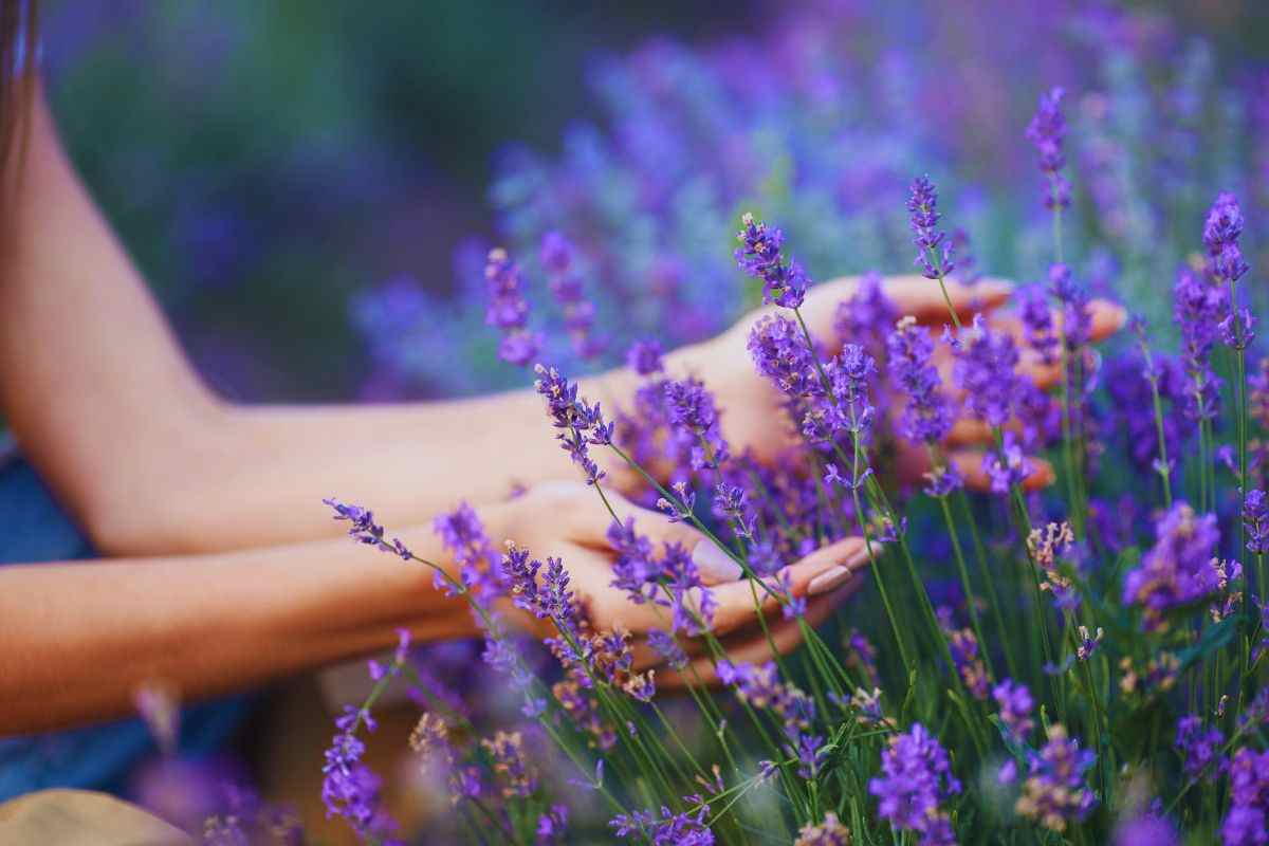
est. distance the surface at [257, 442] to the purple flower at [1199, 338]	19.8 in
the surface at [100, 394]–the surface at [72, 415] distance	0.7 in
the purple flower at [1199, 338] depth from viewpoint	26.6 in
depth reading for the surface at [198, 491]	36.4 in
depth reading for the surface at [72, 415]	37.0 in
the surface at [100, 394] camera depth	37.2 in
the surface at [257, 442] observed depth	37.9 in
